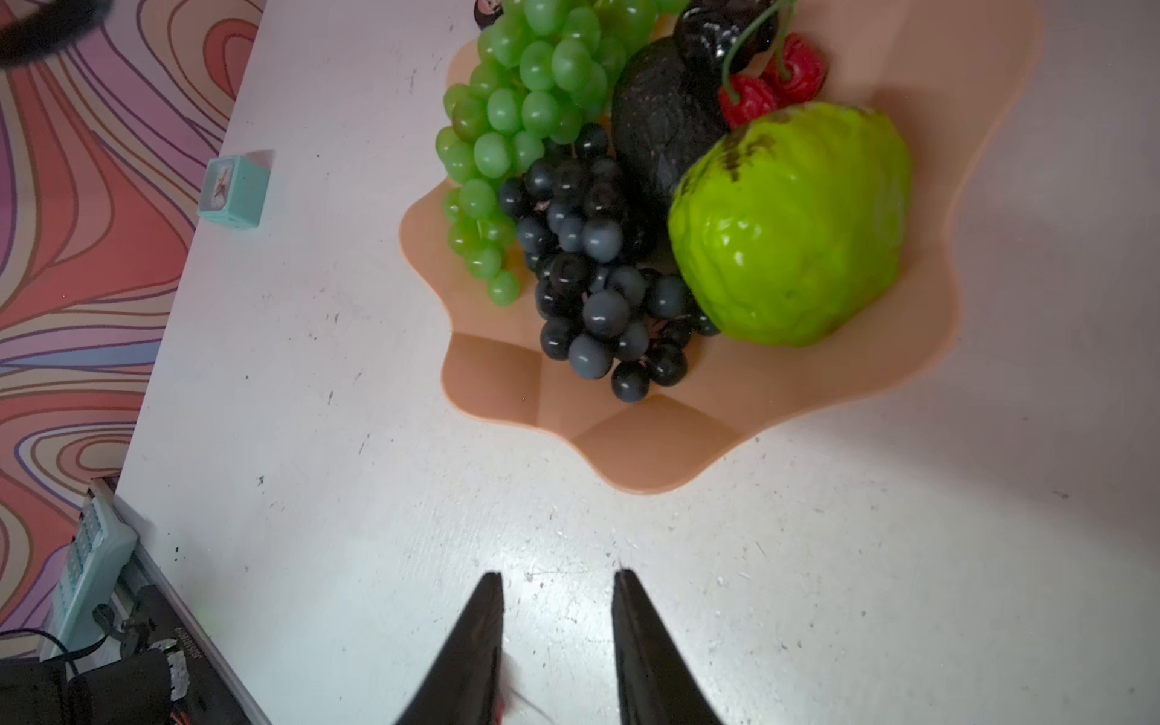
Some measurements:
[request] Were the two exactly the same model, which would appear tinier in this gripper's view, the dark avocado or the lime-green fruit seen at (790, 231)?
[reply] the dark avocado
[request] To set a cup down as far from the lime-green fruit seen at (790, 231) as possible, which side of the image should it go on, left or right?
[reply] left
